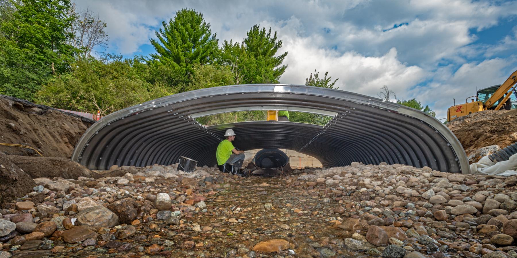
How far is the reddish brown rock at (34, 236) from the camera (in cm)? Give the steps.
Endpoints: (24, 236), (44, 235)
Real size ~ 19.5 cm
Size in the image = sqrt((44 - 24)**2 + (236 - 235)**2) = 20 px
Focal length ~ 240 px
Depth = focal length * real size / size in the image = 240 * 19.5 / 20 = 234.0 cm
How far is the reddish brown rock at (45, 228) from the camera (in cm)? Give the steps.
Endpoints: (34, 228), (56, 228)
Real size ~ 22.5 cm
Size in the image = 56 - 34 = 22 px
Depth = focal length * real size / size in the image = 240 * 22.5 / 22 = 245.5 cm
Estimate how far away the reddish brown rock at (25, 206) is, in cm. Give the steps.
Endpoints: (15, 205), (34, 204)
Real size ~ 22.3 cm
Size in the image = sqrt((34 - 15)**2 + (205 - 204)**2) = 19 px
Depth = focal length * real size / size in the image = 240 * 22.3 / 19 = 281.7 cm
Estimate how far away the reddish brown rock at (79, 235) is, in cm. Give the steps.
Endpoints: (62, 238), (95, 231)
Real size ~ 34.4 cm
Size in the image = sqrt((95 - 62)**2 + (238 - 231)**2) = 34 px
Depth = focal length * real size / size in the image = 240 * 34.4 / 34 = 242.8 cm
